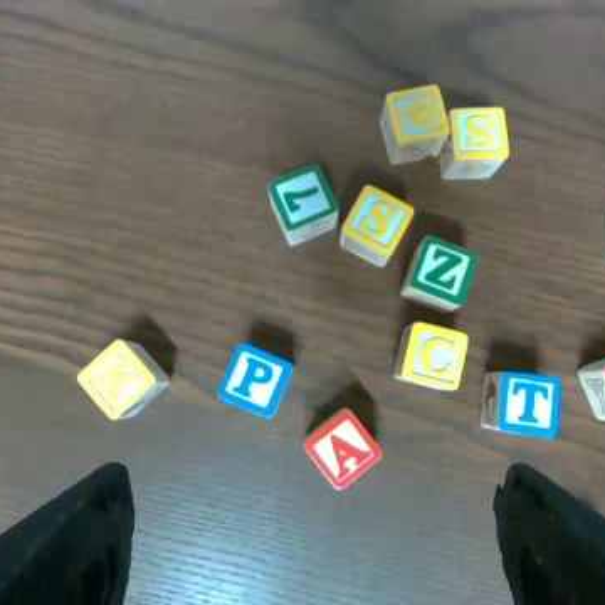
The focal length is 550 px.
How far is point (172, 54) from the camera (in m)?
0.339
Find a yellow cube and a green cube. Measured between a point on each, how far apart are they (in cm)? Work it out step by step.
Yellow cube: pixel (378, 219), depth ≈ 29.0 cm
Green cube: pixel (299, 194), depth ≈ 29.2 cm
Difference across the image ≈ 4.4 cm
Depth difference = 29.2 - 29.0 = 0.2 cm
Total distance = √(difference across the image² + depth difference²) = √(4.4² + 0.2²) = 4.4 cm
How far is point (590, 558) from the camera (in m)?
0.065
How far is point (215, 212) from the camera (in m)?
0.323
